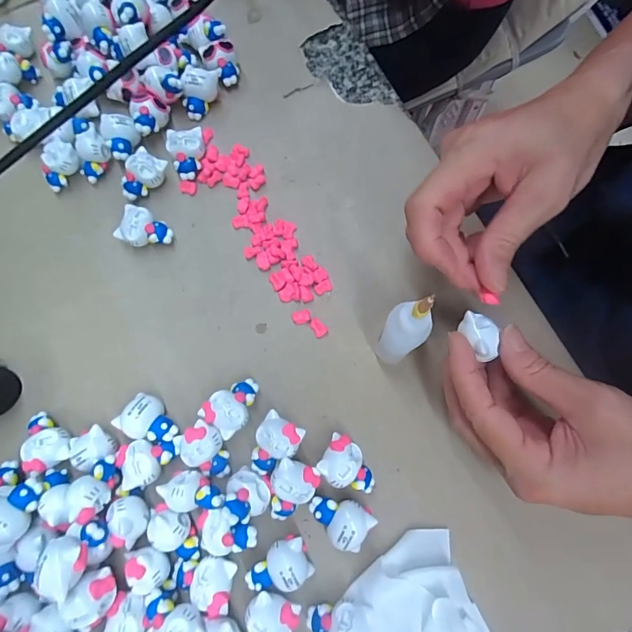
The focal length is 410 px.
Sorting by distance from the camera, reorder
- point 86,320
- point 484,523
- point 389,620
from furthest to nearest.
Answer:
1. point 86,320
2. point 484,523
3. point 389,620

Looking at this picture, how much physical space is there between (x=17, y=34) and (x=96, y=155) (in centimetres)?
12.9

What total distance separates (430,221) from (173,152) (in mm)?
191

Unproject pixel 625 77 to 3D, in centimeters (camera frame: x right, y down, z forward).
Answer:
(16.2, -12.4, 21.6)

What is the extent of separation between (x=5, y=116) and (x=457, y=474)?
398mm

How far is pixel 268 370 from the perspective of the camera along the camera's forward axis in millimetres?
265

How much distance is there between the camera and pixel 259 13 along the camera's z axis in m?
0.332

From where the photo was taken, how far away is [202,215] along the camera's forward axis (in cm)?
29.1

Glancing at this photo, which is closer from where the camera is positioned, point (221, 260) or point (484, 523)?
point (484, 523)

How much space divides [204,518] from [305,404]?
8.5cm

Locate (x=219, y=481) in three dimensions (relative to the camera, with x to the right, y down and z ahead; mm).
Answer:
(-57, 97, 243)

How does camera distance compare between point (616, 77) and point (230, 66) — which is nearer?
point (616, 77)

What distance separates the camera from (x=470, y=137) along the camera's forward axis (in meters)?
0.193

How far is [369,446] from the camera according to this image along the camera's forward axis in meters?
0.252

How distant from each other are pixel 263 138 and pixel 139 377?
18.9 centimetres

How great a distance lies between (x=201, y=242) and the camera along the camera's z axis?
28.6cm

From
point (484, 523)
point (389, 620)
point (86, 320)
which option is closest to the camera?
point (389, 620)

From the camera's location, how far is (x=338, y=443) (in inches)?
9.32

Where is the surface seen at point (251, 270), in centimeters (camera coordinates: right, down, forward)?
(-4.4, -3.1, 28.1)

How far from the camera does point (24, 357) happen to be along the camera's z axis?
270mm

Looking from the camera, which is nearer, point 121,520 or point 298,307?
point 121,520

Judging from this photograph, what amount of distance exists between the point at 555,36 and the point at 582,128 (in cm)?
54.0

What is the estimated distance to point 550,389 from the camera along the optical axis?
0.201m
